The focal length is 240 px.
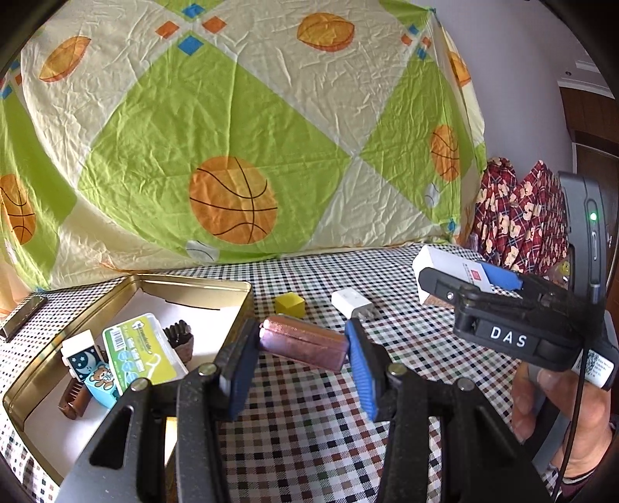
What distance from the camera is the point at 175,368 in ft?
0.422

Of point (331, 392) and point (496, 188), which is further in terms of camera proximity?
point (496, 188)

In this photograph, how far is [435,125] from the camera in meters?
0.467

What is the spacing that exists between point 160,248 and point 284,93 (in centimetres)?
36.2

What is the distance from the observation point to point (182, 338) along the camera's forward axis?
0.183m

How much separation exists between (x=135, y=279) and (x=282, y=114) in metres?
0.361

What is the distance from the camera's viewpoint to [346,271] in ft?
1.403

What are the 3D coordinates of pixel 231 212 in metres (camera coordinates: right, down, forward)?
(-0.122, -0.089, 0.386)

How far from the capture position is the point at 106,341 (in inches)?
5.01

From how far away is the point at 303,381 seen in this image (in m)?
0.202

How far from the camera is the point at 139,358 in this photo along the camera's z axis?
125 millimetres

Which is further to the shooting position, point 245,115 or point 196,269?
point 196,269

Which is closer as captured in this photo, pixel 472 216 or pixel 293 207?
pixel 293 207

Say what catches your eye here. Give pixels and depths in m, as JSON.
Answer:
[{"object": "green case", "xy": [141, 350], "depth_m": 0.131}, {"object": "white plug", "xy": [349, 302], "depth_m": 0.298}, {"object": "yellow block", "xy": [289, 304], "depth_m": 0.289}, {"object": "open gold tin", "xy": [201, 284], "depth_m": 0.286}, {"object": "small pink box", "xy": [304, 343], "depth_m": 0.097}]

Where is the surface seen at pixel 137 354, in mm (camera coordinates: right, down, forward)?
(-116, 63, 127)

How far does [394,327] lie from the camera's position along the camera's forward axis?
0.907 ft

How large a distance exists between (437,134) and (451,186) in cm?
15.0

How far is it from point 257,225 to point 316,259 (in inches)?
5.57
